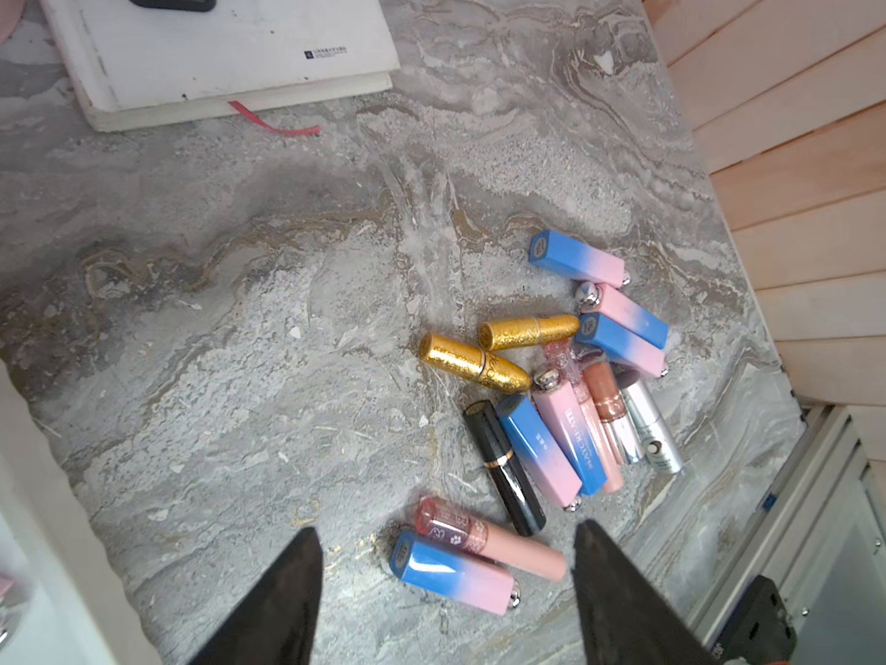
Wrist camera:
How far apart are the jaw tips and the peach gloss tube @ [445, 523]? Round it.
15 cm

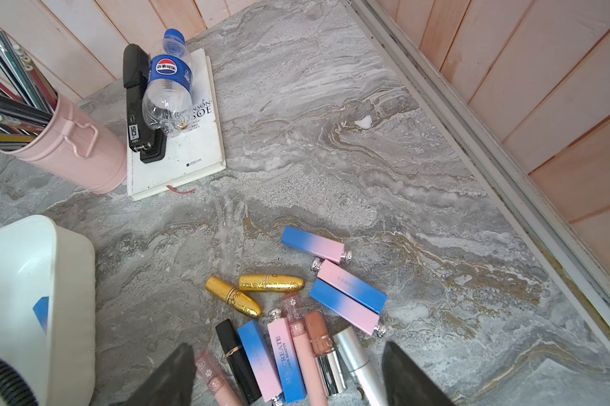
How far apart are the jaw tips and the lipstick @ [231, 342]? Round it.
20 cm

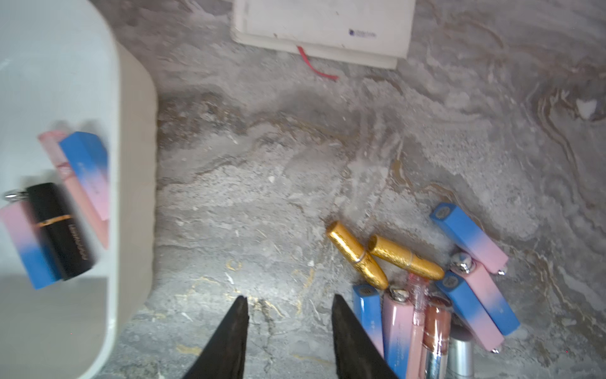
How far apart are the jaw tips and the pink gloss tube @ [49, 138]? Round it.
23 cm

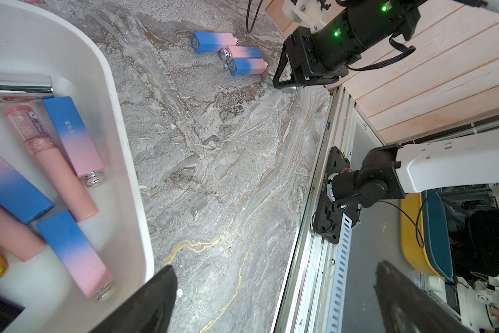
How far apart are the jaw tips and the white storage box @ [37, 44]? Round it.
25 cm

